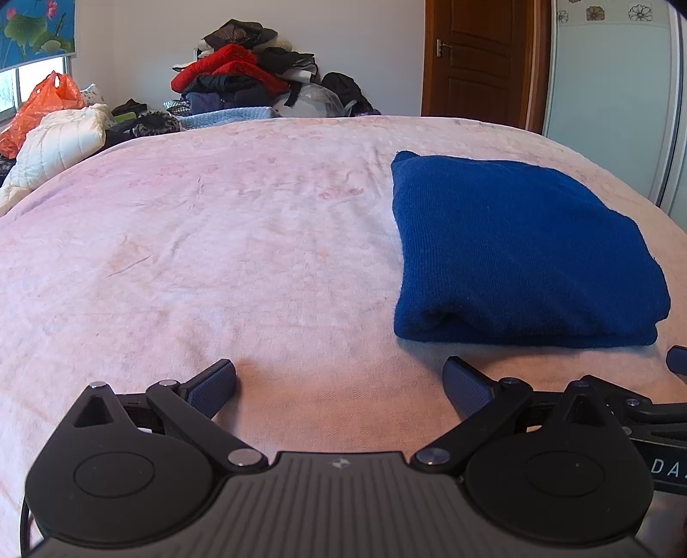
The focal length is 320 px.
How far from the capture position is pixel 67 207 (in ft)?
1.103

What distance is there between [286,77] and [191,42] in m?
1.066

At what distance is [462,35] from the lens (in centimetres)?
172.8

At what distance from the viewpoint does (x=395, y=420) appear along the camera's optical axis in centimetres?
12.0

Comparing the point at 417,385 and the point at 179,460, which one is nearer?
the point at 179,460

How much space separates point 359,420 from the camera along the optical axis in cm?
12.1

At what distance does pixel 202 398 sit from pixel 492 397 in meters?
0.096

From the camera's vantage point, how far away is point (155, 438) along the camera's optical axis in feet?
0.193

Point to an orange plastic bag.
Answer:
(39, 107)

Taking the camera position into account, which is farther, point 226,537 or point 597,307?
point 597,307

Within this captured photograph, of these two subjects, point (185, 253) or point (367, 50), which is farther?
point (367, 50)

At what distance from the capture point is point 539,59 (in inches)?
38.35

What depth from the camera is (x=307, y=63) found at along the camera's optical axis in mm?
1814

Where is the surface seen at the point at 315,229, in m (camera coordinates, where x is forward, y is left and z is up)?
(0.244, 0.017, 0.041)

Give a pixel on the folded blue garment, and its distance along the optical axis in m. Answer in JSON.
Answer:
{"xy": [520, 253], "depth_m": 0.155}

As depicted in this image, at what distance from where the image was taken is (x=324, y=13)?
172.4 cm

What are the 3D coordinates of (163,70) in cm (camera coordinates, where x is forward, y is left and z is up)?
(193.7, 145.3, 177.4)

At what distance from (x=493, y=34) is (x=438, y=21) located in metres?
0.450

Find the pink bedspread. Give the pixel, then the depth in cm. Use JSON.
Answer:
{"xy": [215, 258], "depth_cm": 21.4}

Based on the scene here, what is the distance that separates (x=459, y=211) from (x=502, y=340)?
0.269ft
